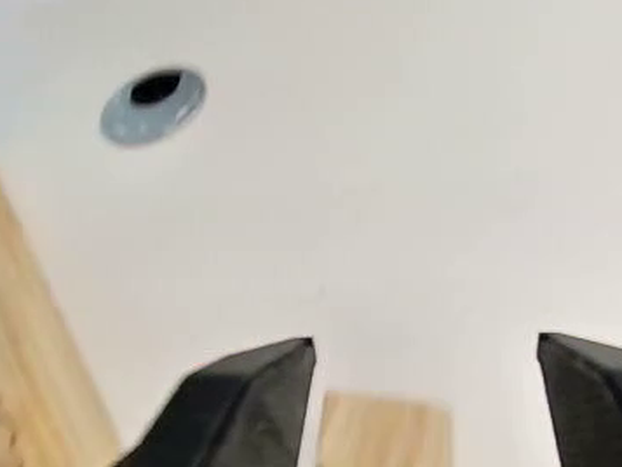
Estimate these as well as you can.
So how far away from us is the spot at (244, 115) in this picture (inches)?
Close to 11 in.
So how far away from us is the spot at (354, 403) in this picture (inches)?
Close to 6 in.
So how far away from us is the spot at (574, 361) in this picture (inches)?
Close to 3 in.
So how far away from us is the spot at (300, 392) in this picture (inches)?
Close to 4 in.
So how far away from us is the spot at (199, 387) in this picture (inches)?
Close to 3 in.
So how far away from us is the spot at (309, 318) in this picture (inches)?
Close to 8 in.
